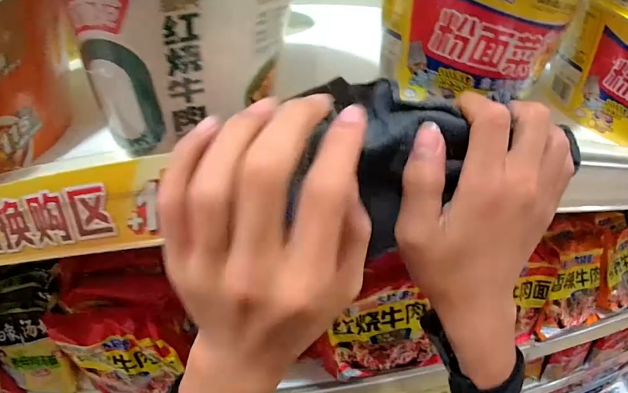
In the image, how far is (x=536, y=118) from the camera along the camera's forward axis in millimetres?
183

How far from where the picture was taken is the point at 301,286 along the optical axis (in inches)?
5.92

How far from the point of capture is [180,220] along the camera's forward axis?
0.150 m

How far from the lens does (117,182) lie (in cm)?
18.9

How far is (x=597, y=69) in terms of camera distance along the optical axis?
0.781 feet

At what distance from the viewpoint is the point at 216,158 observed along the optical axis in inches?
5.66

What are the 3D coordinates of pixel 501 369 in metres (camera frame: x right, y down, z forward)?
(0.129, 0.117, 0.226)

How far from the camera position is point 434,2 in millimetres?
200

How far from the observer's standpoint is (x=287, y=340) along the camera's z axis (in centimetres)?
17.3

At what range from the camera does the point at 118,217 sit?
20.2 centimetres

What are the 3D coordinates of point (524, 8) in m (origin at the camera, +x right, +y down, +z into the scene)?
(0.111, -0.109, 0.174)
